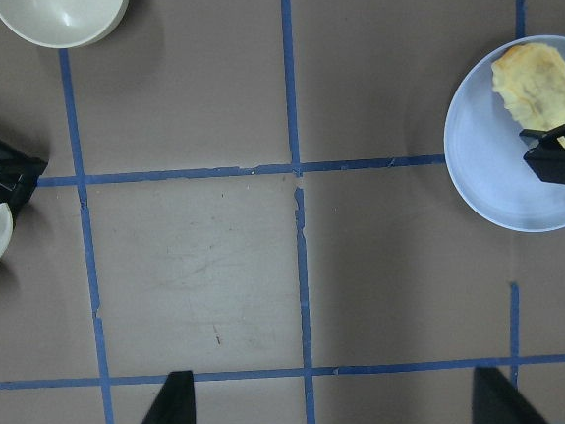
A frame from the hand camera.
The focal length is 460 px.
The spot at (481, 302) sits 52 centimetres from the camera.
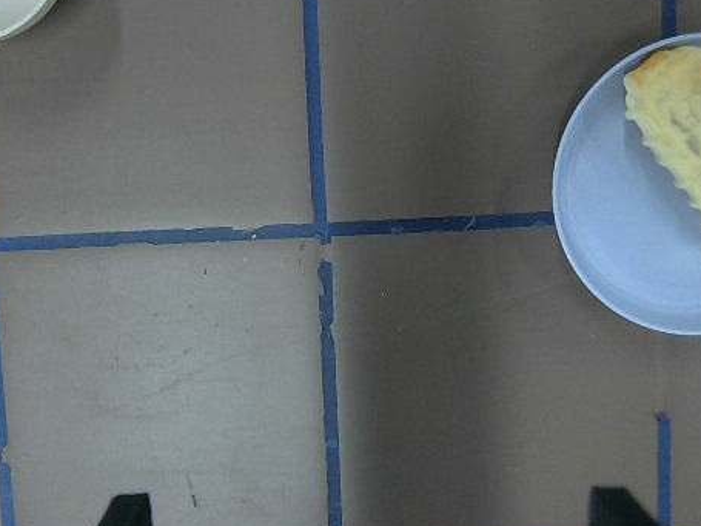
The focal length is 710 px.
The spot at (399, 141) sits 50 centimetres from the camera.
